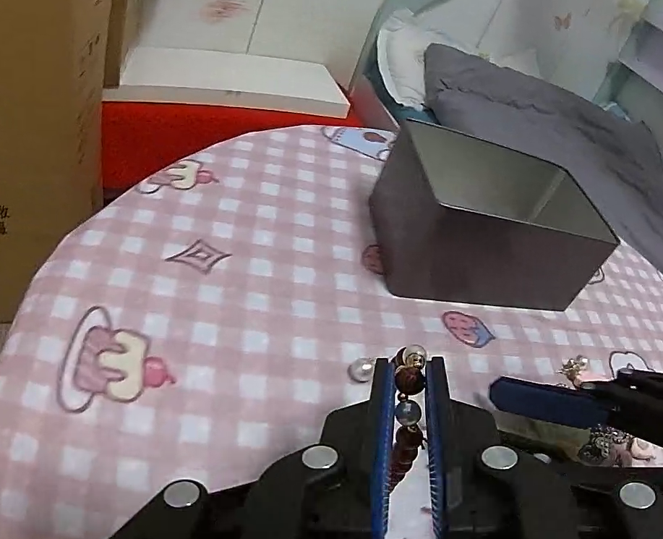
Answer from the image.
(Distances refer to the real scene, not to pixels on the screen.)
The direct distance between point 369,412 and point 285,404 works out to 10.0 cm.
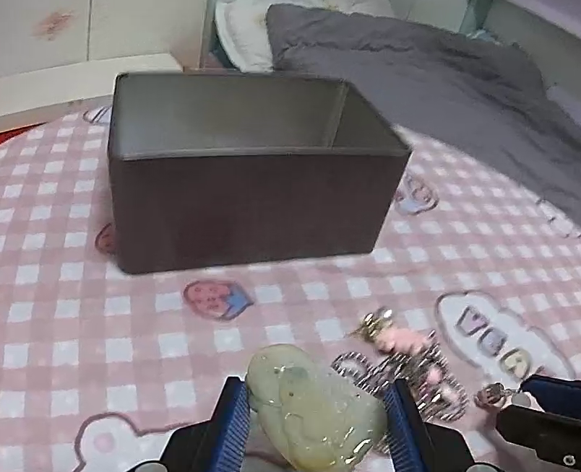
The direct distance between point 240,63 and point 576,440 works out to 120.9 cm.
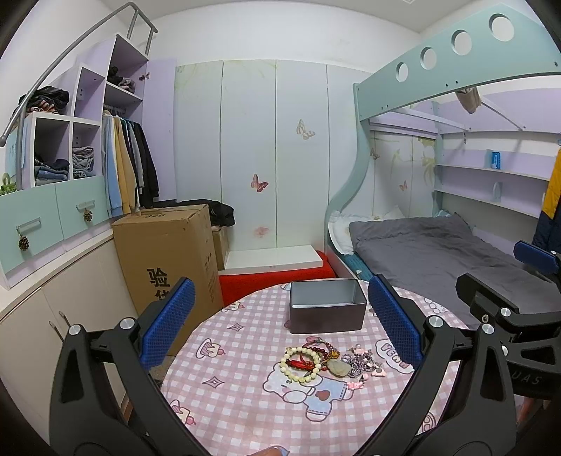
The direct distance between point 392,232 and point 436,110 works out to 132.7 cm.
